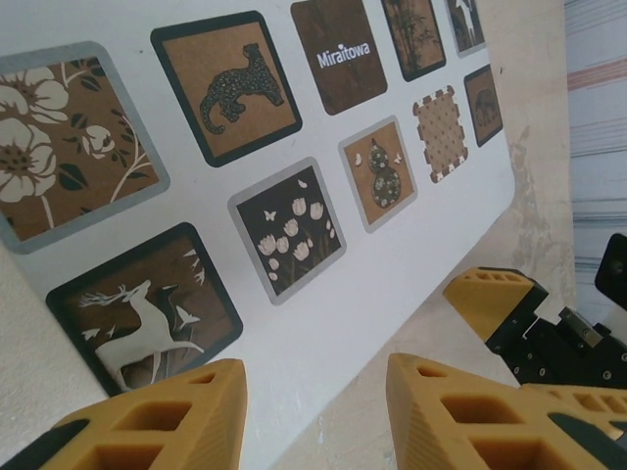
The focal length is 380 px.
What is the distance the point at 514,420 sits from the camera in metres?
0.063

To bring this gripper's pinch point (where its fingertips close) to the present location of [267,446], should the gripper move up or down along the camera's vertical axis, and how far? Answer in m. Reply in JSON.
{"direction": "down", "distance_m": 0.036}

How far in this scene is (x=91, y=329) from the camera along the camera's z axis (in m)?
0.091

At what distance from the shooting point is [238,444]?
0.283 ft

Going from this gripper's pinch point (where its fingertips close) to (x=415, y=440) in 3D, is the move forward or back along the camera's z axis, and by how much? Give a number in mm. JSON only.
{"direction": "back", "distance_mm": 23}

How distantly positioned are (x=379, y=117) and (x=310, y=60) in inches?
1.55

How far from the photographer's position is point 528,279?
0.280 meters

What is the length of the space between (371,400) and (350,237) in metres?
0.186

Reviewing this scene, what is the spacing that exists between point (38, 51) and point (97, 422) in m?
0.078

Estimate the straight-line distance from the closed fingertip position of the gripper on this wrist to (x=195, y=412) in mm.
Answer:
35

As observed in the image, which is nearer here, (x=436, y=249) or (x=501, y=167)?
(x=436, y=249)

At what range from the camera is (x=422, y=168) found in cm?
17.6

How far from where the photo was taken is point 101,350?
0.303ft

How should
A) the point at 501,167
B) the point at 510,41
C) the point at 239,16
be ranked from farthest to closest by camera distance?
the point at 510,41
the point at 501,167
the point at 239,16

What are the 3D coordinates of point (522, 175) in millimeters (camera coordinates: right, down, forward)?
(254, -68, 452)

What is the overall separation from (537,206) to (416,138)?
0.393m

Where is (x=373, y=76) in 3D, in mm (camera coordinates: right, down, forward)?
(26, -63, 153)

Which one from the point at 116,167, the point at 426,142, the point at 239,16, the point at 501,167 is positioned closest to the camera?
the point at 116,167

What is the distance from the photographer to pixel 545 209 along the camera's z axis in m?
0.500

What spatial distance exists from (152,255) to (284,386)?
63 millimetres

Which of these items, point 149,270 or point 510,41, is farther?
point 510,41

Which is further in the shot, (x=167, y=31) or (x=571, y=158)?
(x=571, y=158)

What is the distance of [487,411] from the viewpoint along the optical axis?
71 millimetres

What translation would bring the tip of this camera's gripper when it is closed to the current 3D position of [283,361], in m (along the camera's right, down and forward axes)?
(-0.009, 0.009, 0.034)

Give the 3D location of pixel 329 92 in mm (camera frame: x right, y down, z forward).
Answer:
(7, -51, 138)

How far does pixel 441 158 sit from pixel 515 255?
1.044ft

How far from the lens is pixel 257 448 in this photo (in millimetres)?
121
